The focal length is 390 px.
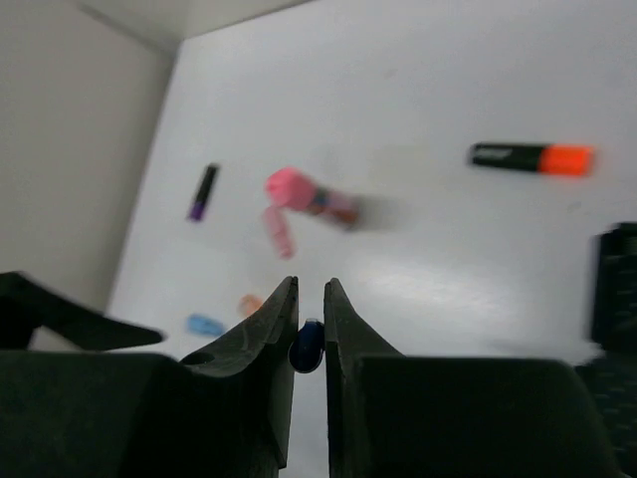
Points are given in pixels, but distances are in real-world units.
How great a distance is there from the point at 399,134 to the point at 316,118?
0.491 ft

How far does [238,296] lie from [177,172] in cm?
33.3

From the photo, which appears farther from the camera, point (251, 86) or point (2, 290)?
point (251, 86)

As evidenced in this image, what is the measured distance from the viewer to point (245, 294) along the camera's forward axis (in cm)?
59.7

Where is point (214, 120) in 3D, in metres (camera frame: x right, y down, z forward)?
(-0.214, -0.218, 0.739)

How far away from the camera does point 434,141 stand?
0.442 metres

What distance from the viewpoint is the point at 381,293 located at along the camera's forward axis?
450mm

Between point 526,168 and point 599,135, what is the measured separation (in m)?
0.064

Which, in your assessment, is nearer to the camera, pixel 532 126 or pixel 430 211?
pixel 532 126

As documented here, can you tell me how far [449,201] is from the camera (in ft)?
1.371

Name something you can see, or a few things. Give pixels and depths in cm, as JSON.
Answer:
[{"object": "dark blue pen", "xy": [308, 347], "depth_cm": 12.4}]

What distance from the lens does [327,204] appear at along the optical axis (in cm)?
42.4

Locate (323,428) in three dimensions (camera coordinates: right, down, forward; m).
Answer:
(-0.004, 0.230, 0.465)

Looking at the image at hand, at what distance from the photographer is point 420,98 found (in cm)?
46.3

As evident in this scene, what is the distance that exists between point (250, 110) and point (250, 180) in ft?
0.433

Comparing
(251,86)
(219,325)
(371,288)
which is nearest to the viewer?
(371,288)

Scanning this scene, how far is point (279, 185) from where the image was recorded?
0.393 m

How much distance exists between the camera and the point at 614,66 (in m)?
0.343
